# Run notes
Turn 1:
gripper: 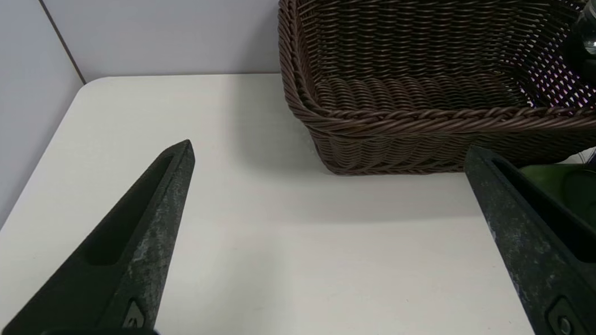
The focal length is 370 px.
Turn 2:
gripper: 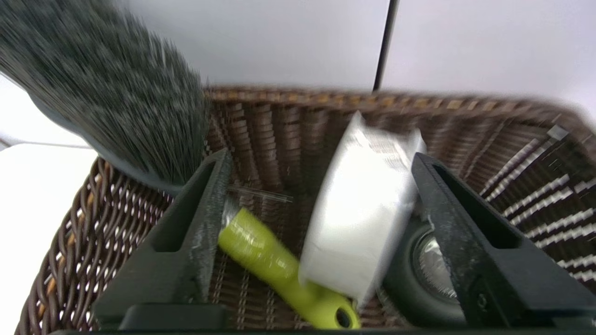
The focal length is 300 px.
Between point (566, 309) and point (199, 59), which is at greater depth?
Comparing how far point (566, 309) and point (199, 59) are from the camera, the farther is point (199, 59).
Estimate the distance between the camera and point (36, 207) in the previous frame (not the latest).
The distance from the camera to point (36, 207) in the previous frame (not the latest) is 31.2 cm.
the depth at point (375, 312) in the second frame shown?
Point (375, 312) in the second frame shown lies at roughly 21.3 cm from the camera.
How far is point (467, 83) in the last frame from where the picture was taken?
From the lens, point (467, 83) in the last frame is about 18.3 cm away.
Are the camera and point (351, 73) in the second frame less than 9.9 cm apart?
No.
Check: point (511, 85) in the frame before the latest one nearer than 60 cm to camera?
Yes.
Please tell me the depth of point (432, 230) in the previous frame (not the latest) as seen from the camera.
Point (432, 230) in the previous frame (not the latest) is at a depth of 29.8 cm.
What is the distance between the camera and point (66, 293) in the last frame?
Along the camera's viewing axis, point (66, 293) in the last frame is 15.3 cm out.
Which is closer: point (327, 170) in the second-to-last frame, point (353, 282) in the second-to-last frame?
Of the two, point (327, 170) in the second-to-last frame and point (353, 282) in the second-to-last frame, the one nearest the camera is point (353, 282) in the second-to-last frame.
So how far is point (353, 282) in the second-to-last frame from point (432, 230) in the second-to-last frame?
The actual distance between point (353, 282) in the second-to-last frame and point (432, 230) in the second-to-last frame is close to 8.2 cm.
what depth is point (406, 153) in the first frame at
The picture puts point (406, 153) in the first frame at a depth of 29.6 cm.
